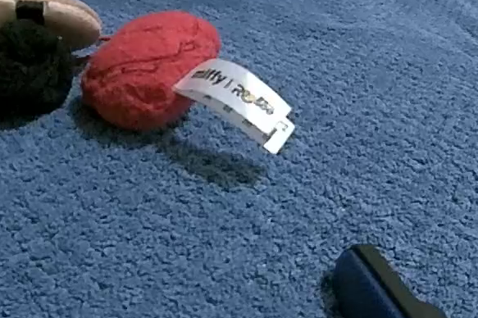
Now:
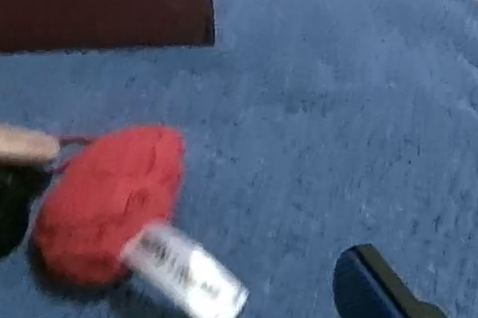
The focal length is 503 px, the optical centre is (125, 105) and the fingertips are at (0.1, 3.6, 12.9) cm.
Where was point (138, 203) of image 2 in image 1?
[190, 47]
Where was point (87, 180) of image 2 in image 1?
[137, 34]
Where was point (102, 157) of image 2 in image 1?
[149, 22]
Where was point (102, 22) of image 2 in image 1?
out of view
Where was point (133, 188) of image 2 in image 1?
[184, 38]
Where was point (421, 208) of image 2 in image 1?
[429, 107]
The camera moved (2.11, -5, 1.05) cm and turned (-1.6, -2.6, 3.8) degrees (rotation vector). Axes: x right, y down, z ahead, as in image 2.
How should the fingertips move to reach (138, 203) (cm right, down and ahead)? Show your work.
Same point in image 1: (190, 47)
Lens distortion: small
Without the rotation = (190, 47) rotated by (1.6, 2.6, -3.8) degrees = (209, 27)
Parallax in y = 27 - 203 = -176 px
Pixels from centre = 27 - 105 = -78 px
Depth = (focal length * move down - pixels from centre * move ahead) / parallax = (503 * (-5) - (-78) * 1.05) / (-176) = (-2515 - (-81.9)) / (-176) = -2433.1 / (-176) = 13.8 cm
Right of the camera = (x - centre x) * depth / focal length = (138 - 125) * 13.8 / 503 = 0.4 cm
Down from the camera = (y - centre y) * depth / focal length = (203 - 105) * 13.8 / 503 = 2.7 cm
From the fingertips = (right, down, depth) - fingertips = (0.4, 2.7, 13.8) - (0.1, 3.6, 12.9) = (0.3, -0.9, 0.9) cm
Would the fingertips close on that exact spot? maybe
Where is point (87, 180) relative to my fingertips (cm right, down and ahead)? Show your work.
Same point in image 1: (137, 34)
Lens distortion: small
Without the rotation = (137, 34) rotated by (1.6, 2.6, -3.8) degrees = (155, 18)
Parallax in y = 18 - 180 = -162 px
Pixels from centre = 18 - 105 = -87 px
Depth = (focal length * move down - pixels from centre * move ahead) / parallax = (503 * (-5) - (-87) * 1.05) / (-162) = (-2515 - (-91.35)) / (-162) = -2423.65 / (-162) = 15.0 cm
Right of the camera = (x - centre x) * depth / focal length = (87 - 125) * 15.0 / 503 = -1.1 cm
Down from the camera = (y - centre y) * depth / focal length = (180 - 105) * 15.0 / 503 = 2.2 cm
From the fingertips = (right, down, depth) - fingertips = (-1.1, 2.2, 15.0) - (0.1, 3.6, 12.9) = (-1.2, -1.4, 2.1) cm
Would the fingertips close on that exact spot? no
